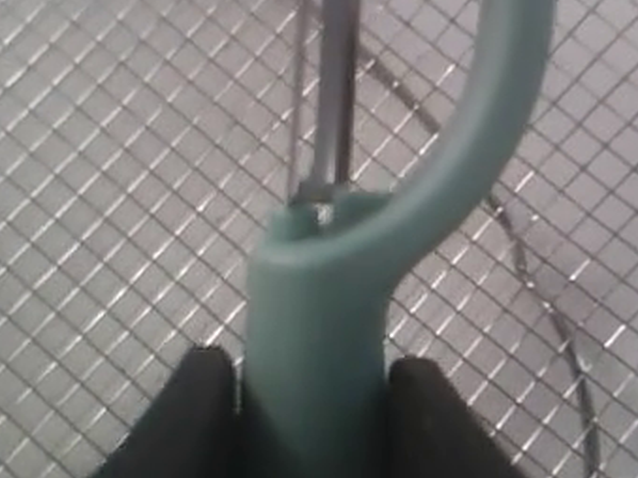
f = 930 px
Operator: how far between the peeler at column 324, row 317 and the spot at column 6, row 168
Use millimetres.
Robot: 109 millimetres.
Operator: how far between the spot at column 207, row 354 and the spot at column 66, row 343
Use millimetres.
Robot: 75 millimetres.
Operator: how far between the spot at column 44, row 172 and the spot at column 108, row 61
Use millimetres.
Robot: 26 millimetres.
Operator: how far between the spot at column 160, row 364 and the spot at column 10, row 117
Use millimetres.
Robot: 58 millimetres.
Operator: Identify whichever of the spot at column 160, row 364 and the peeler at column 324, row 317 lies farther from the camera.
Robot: The spot at column 160, row 364.
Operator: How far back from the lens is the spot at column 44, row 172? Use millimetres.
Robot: 185 millimetres.
